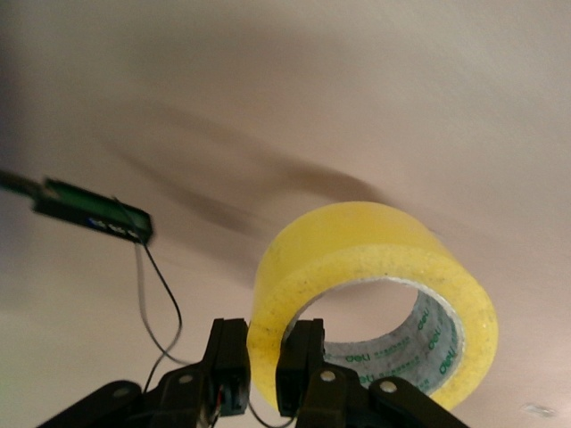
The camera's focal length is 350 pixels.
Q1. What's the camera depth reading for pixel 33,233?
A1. Approximately 0.257 meters.

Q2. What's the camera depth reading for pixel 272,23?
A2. Approximately 0.185 meters.

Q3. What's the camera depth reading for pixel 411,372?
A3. Approximately 0.166 meters.

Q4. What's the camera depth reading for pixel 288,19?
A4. Approximately 0.184 meters.

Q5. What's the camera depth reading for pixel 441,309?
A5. Approximately 0.160 meters.

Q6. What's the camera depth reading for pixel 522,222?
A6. Approximately 0.235 meters.

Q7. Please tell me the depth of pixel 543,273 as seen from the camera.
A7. Approximately 0.253 meters.

